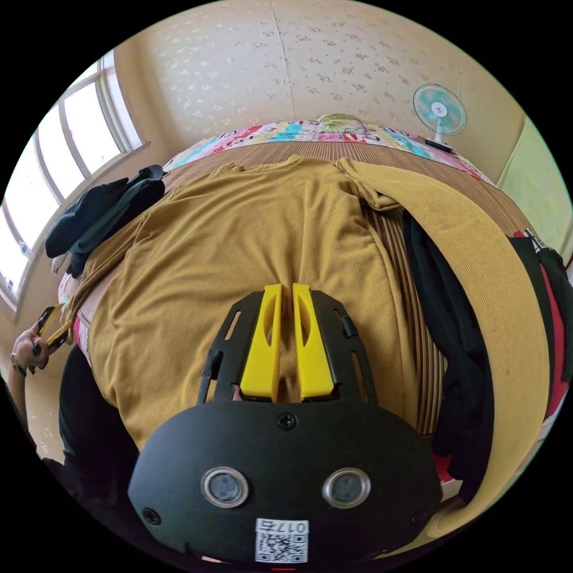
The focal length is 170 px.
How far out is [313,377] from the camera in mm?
65

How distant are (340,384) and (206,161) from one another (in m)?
0.94

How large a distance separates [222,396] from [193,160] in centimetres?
114.9

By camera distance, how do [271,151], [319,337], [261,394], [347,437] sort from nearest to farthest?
[347,437] → [261,394] → [319,337] → [271,151]

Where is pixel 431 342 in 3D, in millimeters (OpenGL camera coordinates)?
(140, -47, -122)

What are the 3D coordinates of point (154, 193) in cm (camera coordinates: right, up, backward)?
(-47.0, 35.3, -41.6)

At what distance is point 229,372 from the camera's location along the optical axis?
6.5 centimetres

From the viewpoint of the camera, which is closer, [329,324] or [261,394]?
[261,394]

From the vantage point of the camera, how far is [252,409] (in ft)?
0.15

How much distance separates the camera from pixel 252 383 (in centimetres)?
6.2

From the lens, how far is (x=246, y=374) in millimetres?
66

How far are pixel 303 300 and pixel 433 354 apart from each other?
139mm

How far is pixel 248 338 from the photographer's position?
0.08m

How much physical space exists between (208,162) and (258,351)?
87.1 cm

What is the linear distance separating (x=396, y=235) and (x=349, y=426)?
0.23 meters

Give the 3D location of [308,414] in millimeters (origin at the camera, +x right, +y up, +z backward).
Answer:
(7, -40, -46)

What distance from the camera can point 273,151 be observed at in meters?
0.50

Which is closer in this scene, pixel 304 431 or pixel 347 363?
pixel 304 431

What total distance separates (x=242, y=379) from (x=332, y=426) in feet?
0.13

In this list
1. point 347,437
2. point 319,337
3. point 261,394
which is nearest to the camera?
point 347,437

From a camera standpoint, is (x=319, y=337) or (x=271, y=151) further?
(x=271, y=151)

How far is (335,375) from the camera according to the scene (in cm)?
6.5

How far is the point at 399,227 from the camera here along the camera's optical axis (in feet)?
0.65
